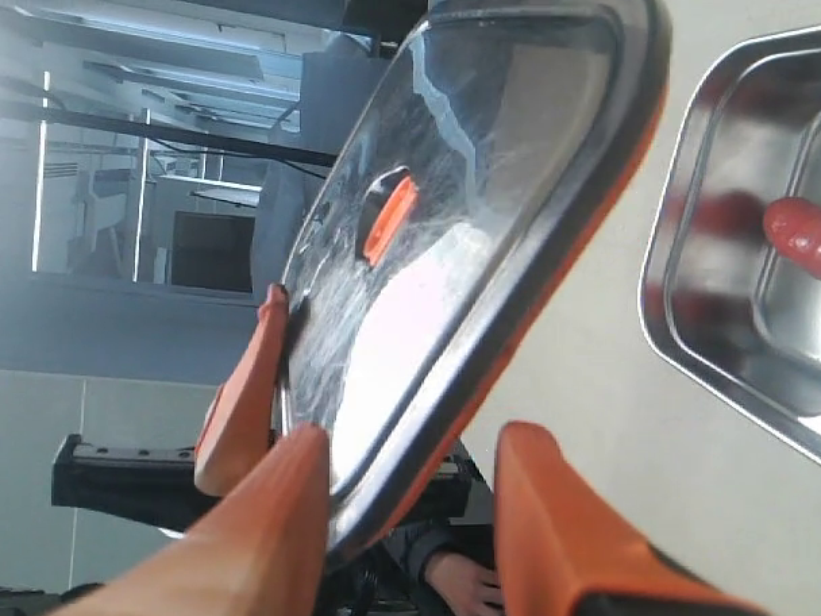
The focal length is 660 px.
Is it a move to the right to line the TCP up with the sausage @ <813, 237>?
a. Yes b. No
a. Yes
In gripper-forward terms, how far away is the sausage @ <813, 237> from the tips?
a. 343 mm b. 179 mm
b. 179 mm
